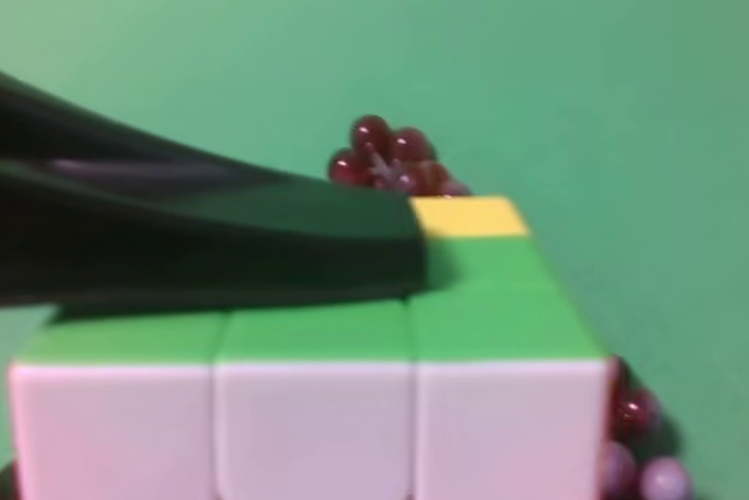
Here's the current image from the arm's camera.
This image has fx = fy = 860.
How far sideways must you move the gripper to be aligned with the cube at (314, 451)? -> For the cube at (314, 451): 1.2 cm to the left.
